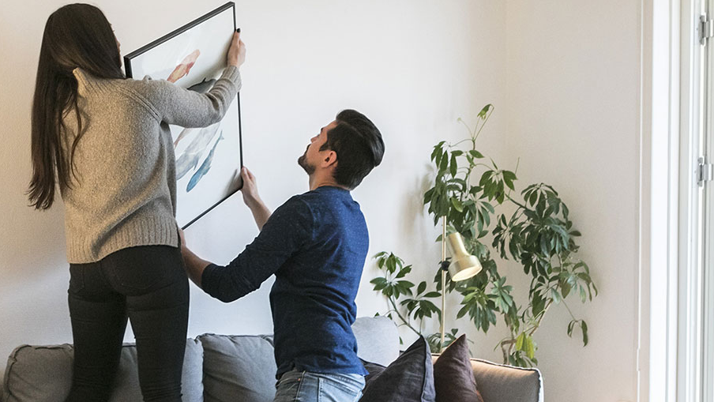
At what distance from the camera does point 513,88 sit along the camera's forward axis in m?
4.52

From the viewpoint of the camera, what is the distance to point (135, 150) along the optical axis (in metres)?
2.59

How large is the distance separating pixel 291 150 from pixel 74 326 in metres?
1.22

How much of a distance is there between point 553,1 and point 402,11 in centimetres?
74

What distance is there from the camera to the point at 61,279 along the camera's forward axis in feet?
10.1

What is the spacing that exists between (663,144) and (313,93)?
1459 mm

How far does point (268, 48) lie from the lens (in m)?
3.62

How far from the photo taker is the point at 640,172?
4.04 m

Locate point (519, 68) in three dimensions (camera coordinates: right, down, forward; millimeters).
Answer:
(733, -600, 4508)

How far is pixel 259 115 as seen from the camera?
11.7ft

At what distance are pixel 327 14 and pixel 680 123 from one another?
153 centimetres

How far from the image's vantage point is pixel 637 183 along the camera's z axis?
405cm

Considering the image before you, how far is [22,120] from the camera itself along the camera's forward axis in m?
2.99

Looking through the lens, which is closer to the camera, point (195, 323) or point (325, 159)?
point (325, 159)

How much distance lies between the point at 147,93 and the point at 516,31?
234 cm

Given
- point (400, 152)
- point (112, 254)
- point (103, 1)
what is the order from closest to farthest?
point (112, 254), point (103, 1), point (400, 152)

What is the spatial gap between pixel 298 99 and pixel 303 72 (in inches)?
4.3

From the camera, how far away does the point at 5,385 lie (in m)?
2.68

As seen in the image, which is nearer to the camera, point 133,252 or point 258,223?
point 133,252

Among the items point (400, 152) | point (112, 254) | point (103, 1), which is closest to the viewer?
point (112, 254)

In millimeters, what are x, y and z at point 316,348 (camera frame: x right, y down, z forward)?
(-110, 399, 2647)

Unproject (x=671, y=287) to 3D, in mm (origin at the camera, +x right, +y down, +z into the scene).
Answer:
(1297, 356, 4100)

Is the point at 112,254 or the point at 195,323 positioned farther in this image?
the point at 195,323
